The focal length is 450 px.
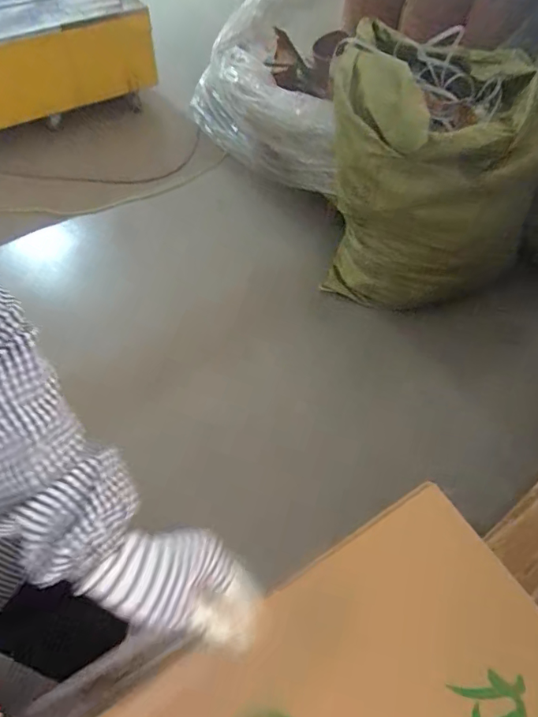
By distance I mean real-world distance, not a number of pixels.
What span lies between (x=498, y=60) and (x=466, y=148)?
13.69 inches

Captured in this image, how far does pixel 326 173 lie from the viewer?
5.761 ft

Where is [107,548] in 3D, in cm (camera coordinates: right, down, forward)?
(-12.4, 14.7, 35.3)

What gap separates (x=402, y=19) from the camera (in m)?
2.142

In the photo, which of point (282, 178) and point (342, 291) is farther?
point (282, 178)

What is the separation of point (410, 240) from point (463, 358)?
1.914 feet

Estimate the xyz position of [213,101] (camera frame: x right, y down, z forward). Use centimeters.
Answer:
(-26.3, -123.1, 216.5)

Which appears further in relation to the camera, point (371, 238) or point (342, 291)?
point (342, 291)

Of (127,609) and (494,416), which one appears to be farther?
(494,416)

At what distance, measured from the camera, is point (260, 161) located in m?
2.013

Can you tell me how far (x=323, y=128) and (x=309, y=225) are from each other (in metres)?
0.371

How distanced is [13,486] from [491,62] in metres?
1.603

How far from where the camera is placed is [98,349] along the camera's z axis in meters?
1.796

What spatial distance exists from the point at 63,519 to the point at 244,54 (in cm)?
219.5

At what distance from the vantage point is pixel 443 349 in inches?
65.32

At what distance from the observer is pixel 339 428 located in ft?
5.201

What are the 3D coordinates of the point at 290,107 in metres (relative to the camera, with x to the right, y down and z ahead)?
(0.088, -0.988, 1.773)

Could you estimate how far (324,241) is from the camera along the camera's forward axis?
6.099 ft

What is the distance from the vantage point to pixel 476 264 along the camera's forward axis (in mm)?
1458

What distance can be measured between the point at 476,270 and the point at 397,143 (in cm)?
52.8

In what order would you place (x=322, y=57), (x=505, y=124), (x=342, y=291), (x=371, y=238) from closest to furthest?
(x=505, y=124)
(x=371, y=238)
(x=342, y=291)
(x=322, y=57)

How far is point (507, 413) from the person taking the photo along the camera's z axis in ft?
5.727

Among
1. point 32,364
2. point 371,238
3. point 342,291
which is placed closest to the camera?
point 32,364
